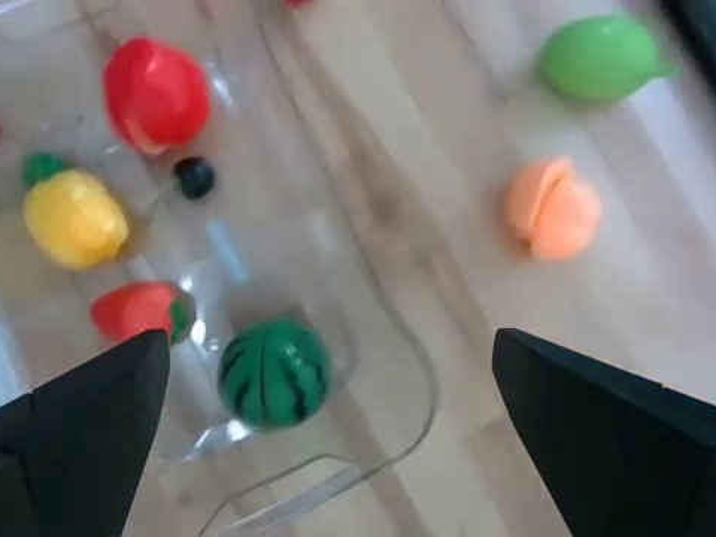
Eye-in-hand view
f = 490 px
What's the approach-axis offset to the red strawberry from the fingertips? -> Approximately 14.0 cm.
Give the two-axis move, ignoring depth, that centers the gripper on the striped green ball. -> 2.2 cm to the left, then 8.0 cm down.
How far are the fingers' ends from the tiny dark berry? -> Approximately 20.3 cm.
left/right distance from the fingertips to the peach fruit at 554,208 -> 13.8 cm to the right.
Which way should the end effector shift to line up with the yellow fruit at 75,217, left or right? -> Left.
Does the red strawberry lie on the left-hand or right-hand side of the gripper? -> Left.
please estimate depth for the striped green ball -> Approximately 24.6 cm.
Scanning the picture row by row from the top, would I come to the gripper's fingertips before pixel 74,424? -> Yep.
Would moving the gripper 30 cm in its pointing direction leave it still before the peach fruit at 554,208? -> Nope.
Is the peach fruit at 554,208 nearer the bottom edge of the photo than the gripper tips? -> Nope.
